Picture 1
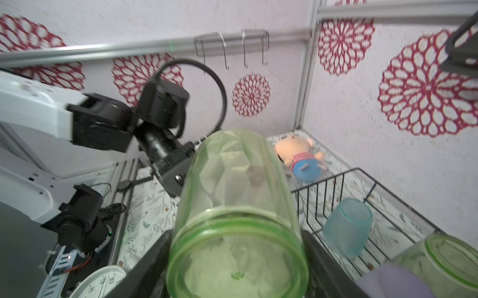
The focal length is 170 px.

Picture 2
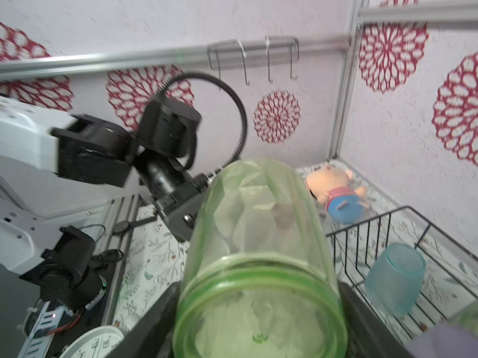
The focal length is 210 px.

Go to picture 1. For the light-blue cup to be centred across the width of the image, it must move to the left.
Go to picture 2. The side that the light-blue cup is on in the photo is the right.
